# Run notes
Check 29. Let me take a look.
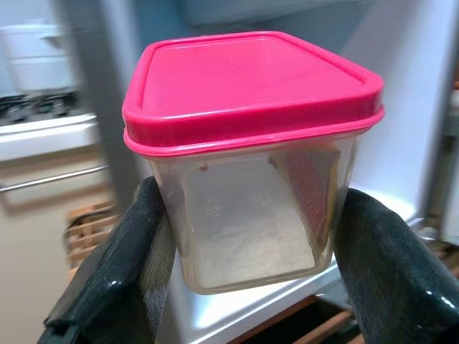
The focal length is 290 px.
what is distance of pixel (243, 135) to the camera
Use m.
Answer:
about 0.065 m
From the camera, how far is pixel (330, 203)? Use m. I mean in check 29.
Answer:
about 0.083 m
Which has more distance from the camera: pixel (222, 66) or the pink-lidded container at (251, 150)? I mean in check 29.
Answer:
pixel (222, 66)
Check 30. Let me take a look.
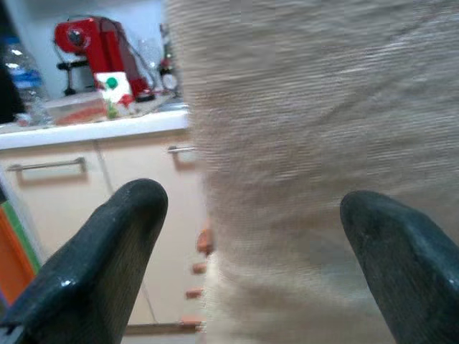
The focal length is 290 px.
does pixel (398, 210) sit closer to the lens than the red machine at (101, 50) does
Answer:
yes
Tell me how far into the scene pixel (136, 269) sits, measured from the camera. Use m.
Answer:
about 0.078 m
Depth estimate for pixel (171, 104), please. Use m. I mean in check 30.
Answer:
about 0.764 m
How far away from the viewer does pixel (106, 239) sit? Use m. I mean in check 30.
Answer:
about 0.064 m
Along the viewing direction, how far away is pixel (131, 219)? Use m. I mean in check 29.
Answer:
about 0.072 m
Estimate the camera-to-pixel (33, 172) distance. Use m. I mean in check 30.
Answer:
about 0.807 m
